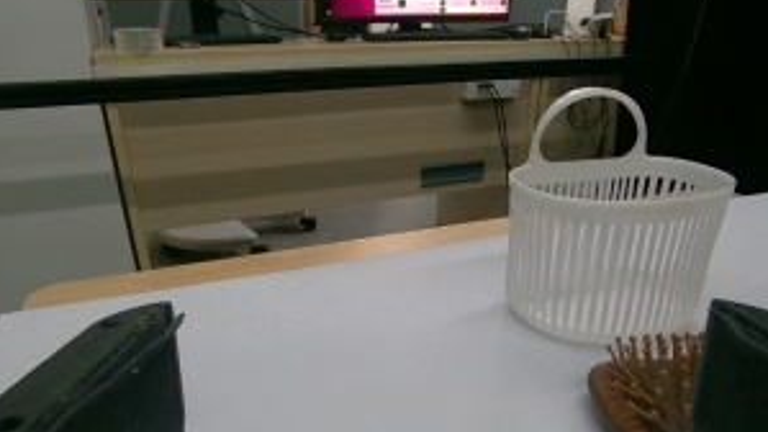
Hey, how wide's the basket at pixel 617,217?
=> 11.8 cm
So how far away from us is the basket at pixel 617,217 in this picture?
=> 29.6 cm
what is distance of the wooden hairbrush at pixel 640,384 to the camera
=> 27.8 cm
